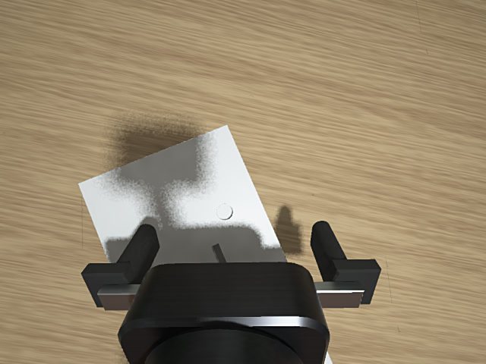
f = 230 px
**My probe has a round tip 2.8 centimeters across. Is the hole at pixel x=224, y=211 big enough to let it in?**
nope

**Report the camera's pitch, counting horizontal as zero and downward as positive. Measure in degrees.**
82 deg

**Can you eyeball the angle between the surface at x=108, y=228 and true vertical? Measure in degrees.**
90 deg

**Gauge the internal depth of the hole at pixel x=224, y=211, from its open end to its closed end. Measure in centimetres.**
0.5 centimeters

